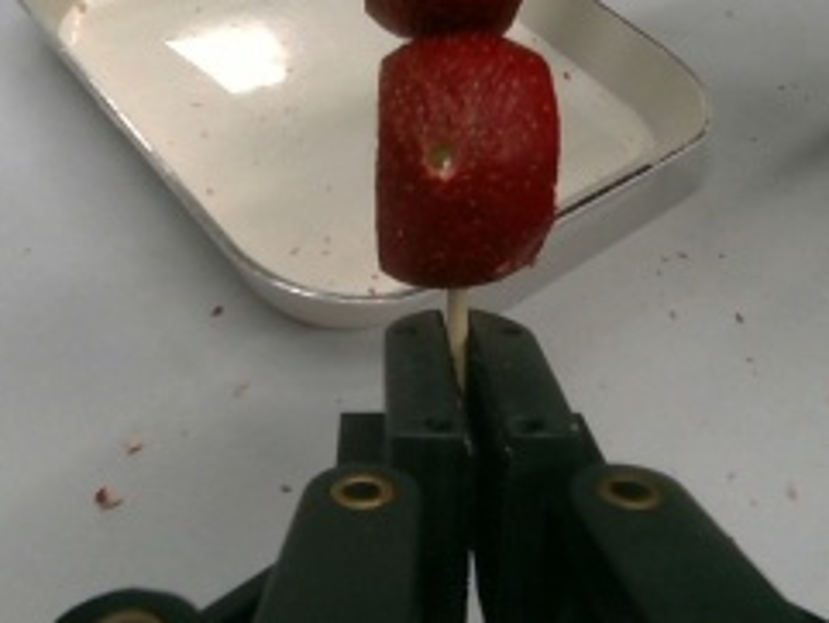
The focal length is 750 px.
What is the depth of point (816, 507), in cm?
15.5
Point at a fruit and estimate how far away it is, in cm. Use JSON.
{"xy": [469, 98], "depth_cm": 7.9}
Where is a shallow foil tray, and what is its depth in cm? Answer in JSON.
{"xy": [201, 12], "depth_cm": 21.6}
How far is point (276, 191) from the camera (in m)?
0.179
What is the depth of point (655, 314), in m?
0.180
